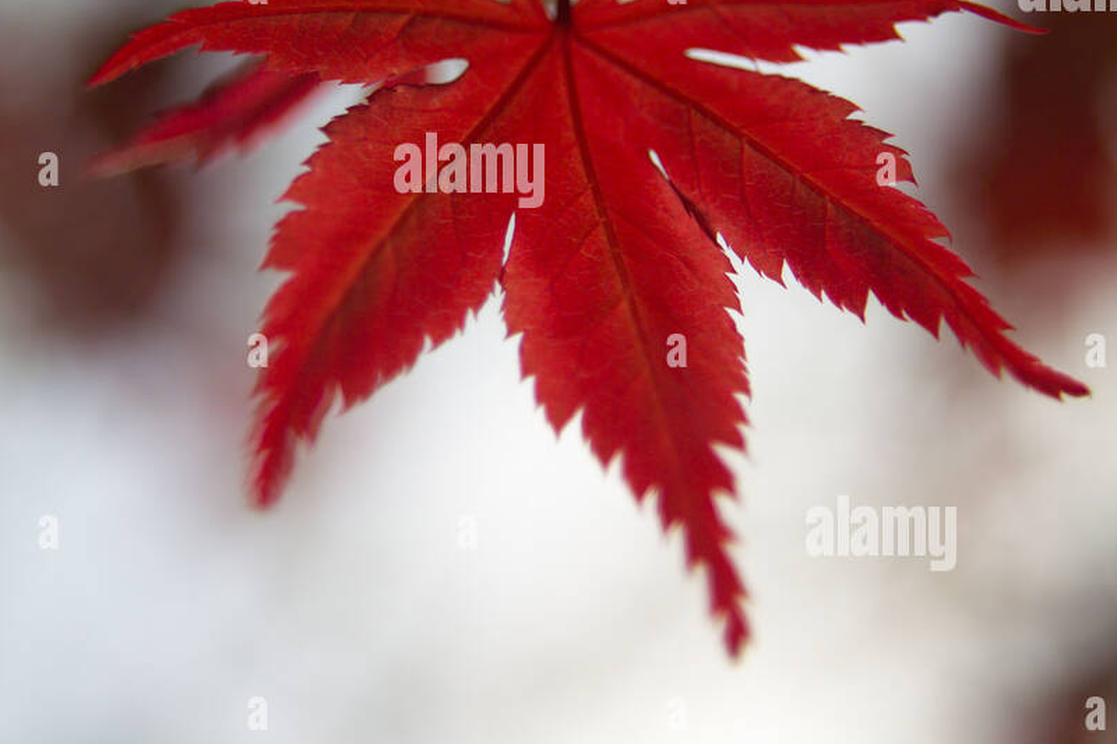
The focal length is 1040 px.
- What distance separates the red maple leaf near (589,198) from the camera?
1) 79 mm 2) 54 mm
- 1
